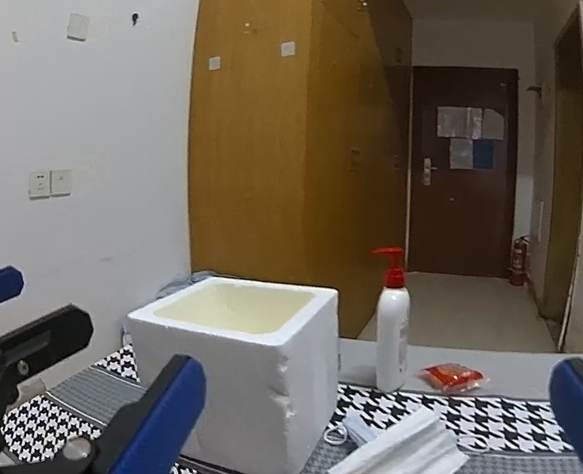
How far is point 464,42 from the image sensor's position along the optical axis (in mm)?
3482

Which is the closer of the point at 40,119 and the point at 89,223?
the point at 40,119

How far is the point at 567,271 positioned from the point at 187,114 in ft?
8.481

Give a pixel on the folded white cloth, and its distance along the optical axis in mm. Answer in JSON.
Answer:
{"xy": [396, 462], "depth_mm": 346}

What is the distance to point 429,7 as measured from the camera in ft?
10.755

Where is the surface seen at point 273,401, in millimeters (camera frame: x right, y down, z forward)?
(-20, 144, 347)

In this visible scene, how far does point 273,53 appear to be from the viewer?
1609mm

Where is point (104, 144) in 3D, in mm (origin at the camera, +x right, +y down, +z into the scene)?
(-698, -328, 1396)

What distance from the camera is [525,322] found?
254.8cm

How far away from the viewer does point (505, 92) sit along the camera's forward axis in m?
3.382

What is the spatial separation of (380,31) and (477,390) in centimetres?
262.6

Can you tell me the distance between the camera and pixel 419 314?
287.9cm

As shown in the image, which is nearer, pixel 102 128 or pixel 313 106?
pixel 102 128

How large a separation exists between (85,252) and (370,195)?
180.0 centimetres

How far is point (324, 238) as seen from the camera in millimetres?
1892

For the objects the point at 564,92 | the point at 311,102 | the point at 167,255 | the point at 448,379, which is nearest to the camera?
the point at 448,379

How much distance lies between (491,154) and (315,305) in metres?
3.711

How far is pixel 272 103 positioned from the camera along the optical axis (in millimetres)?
1641
